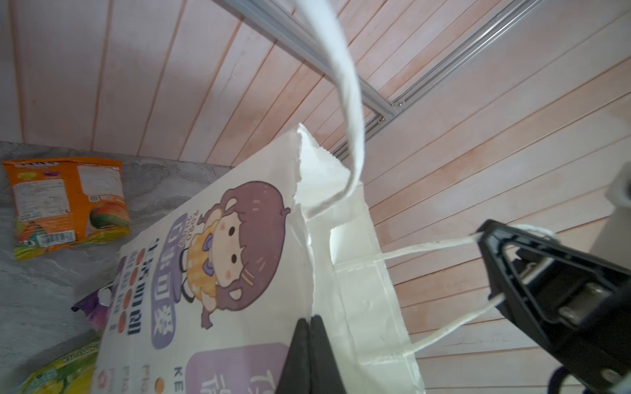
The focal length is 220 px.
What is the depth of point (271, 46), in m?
0.381
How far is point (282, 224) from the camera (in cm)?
11.6
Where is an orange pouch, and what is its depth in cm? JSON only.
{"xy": [71, 208], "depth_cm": 32.6}
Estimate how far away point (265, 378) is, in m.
0.096
